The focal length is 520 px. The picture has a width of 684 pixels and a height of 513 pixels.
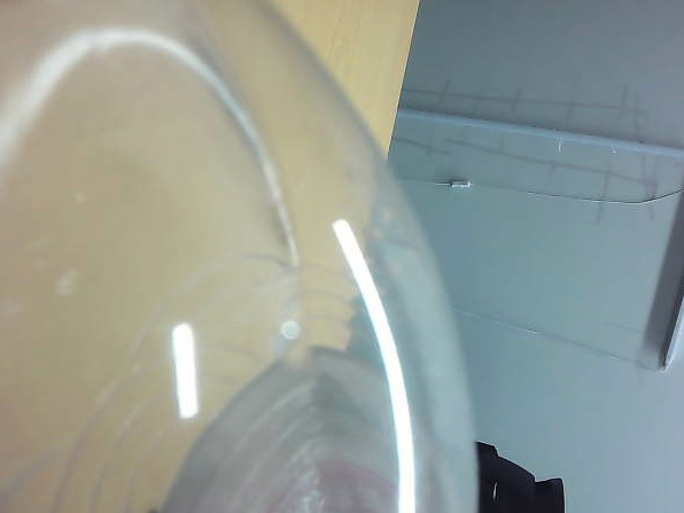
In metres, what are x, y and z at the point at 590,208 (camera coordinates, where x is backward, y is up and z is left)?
(-1.605, 0.149, -0.766)

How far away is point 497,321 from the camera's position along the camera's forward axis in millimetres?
1710

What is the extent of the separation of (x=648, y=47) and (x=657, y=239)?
56.5 cm

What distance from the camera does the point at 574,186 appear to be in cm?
162.0

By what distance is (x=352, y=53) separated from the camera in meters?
0.452

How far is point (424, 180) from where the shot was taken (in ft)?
5.849

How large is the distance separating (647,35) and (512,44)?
383 millimetres

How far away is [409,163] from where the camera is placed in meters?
1.800

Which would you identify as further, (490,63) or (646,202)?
(490,63)

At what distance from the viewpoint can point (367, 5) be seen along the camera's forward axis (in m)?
0.459

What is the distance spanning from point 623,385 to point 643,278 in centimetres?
33.1

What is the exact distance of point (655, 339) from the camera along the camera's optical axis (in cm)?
154.7

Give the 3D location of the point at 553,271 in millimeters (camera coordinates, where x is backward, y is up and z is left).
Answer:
(-1650, -47, -672)

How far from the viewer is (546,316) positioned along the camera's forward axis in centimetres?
166.1

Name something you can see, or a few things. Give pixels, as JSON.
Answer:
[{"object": "clear bottle", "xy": [206, 269]}]

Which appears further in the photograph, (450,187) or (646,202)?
(450,187)

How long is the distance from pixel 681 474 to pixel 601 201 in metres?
0.842
